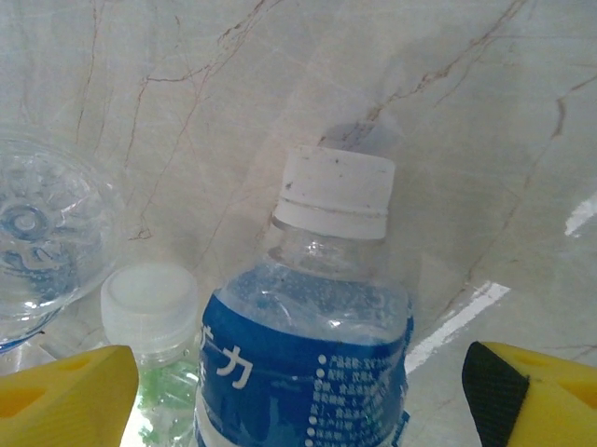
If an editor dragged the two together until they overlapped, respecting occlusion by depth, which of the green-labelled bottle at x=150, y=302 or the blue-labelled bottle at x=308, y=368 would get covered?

The green-labelled bottle.

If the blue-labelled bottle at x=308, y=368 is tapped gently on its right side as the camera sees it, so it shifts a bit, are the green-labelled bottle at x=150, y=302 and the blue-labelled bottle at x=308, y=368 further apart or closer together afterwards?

Closer together.

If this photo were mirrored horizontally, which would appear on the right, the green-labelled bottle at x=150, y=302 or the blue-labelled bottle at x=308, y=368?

The green-labelled bottle.

